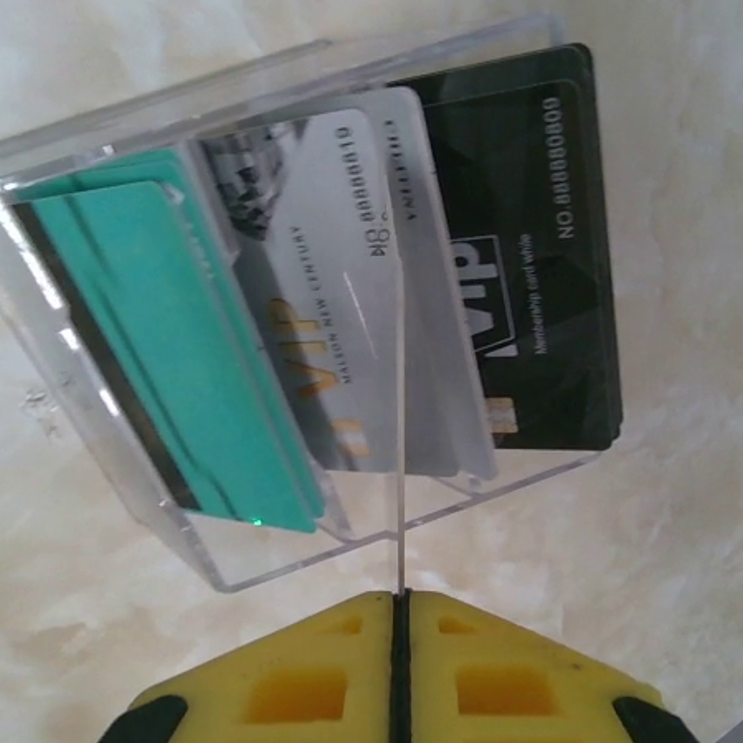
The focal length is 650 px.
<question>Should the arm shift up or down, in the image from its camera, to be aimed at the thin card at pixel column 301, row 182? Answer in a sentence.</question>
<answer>In the wrist camera frame, the gripper points at the thin card at pixel column 301, row 182 by going up.</answer>
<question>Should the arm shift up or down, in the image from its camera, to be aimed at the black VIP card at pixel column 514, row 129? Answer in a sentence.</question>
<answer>In the wrist camera frame, the gripper points at the black VIP card at pixel column 514, row 129 by going up.</answer>
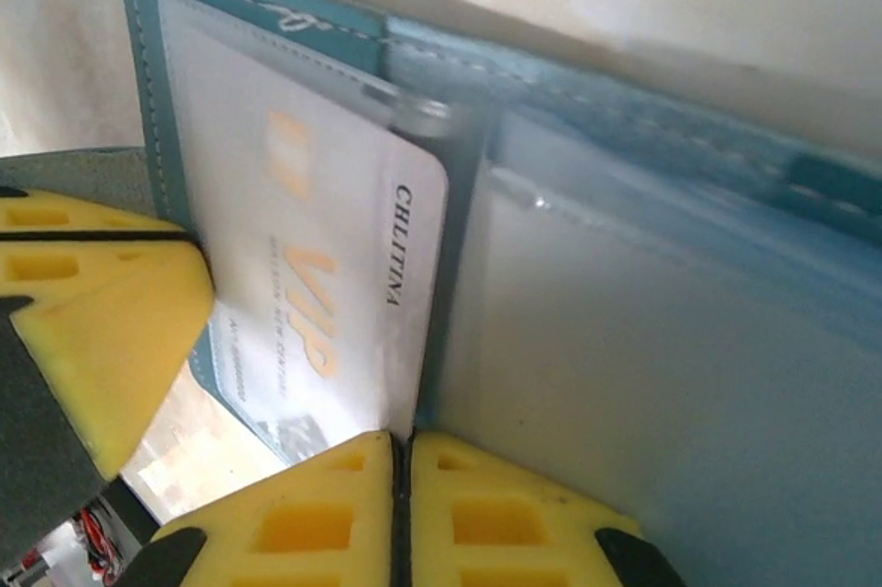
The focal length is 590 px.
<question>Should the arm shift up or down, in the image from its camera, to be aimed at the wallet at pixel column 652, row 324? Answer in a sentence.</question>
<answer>In the wrist camera frame, the gripper points at the wallet by going up.</answer>
